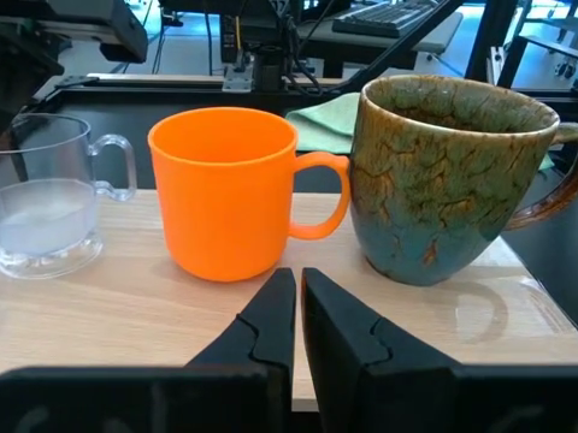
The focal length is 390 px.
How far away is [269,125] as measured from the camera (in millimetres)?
255

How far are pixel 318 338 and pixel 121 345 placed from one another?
14.6cm

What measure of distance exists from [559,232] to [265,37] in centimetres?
50.9

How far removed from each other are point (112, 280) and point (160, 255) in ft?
0.111

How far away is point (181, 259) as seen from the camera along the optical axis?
228mm

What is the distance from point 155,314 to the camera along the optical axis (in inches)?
8.22

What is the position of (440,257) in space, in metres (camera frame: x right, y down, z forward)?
(0.083, 0.023, 0.220)

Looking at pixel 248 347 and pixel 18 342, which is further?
pixel 18 342

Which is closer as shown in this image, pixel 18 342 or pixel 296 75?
pixel 18 342

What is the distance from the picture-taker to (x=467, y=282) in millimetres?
248

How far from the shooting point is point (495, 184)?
0.623 ft

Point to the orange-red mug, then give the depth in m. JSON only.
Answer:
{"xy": [224, 193], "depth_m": 0.199}

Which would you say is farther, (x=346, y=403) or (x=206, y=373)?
(x=346, y=403)

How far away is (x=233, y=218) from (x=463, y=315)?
0.140 meters

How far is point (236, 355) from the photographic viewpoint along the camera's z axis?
60 millimetres

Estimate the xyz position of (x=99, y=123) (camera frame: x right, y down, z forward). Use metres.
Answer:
(-0.262, -0.129, 0.520)

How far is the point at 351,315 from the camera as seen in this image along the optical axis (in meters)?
0.076

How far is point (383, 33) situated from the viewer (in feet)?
2.635

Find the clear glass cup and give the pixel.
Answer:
(43, 193)
